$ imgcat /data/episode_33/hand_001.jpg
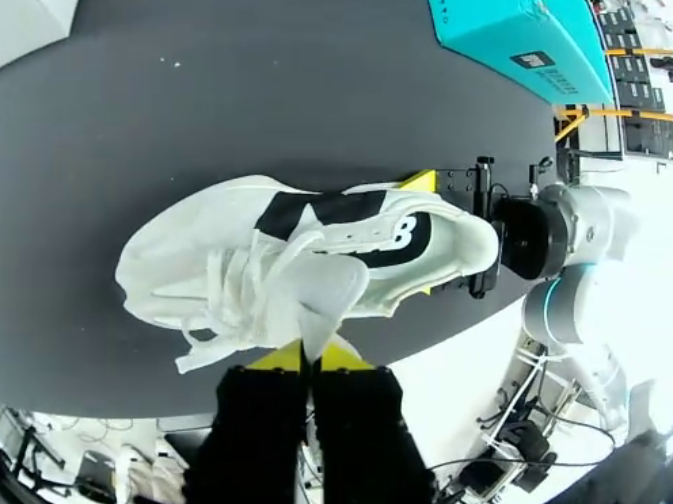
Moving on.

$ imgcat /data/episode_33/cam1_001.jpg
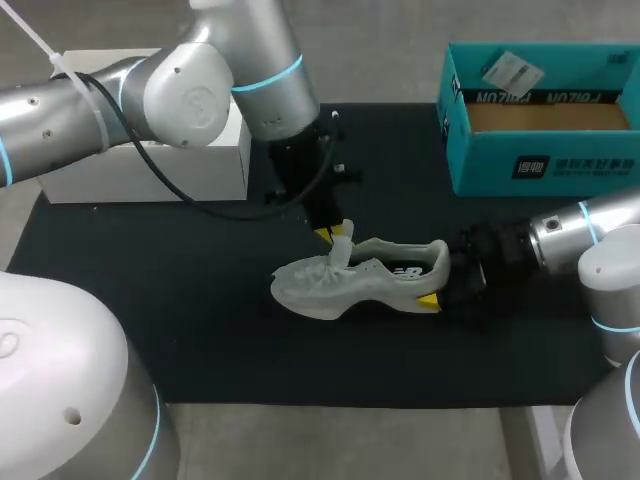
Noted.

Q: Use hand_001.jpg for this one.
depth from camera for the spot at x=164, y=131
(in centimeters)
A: 18.3 cm.
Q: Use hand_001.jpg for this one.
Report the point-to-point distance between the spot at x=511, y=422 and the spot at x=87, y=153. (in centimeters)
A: 366.8 cm.
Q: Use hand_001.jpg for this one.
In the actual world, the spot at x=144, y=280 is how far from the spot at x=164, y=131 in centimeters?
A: 11.8 cm.
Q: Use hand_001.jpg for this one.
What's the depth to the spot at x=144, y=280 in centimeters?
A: 16.0 cm.
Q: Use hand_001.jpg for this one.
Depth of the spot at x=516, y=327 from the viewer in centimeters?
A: 220.2 cm.
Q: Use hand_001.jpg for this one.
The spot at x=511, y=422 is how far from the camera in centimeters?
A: 233.0 cm.
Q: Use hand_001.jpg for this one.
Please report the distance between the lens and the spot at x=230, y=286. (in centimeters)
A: 16.1 cm.
